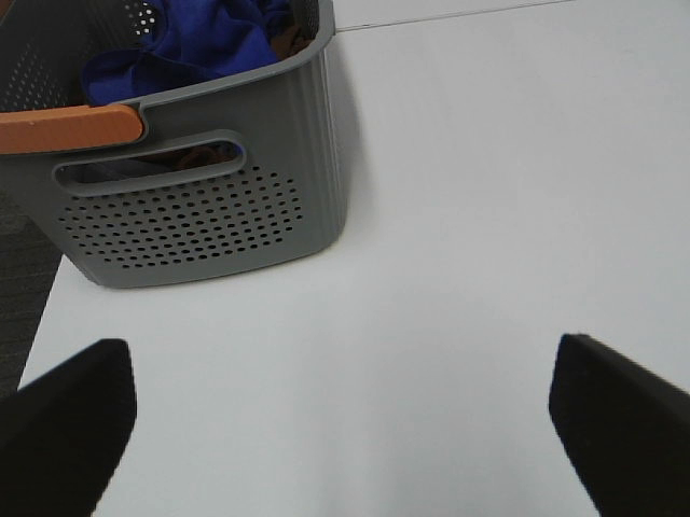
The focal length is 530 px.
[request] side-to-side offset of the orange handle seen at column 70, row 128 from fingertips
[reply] 15.1 cm left
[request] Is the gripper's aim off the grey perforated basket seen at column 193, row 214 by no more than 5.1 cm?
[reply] No
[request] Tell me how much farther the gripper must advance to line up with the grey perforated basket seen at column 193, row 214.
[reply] About 26.4 cm
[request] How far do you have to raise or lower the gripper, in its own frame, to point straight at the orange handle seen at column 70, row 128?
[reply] 2.1 cm up
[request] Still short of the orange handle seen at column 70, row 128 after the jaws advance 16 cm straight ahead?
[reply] Yes
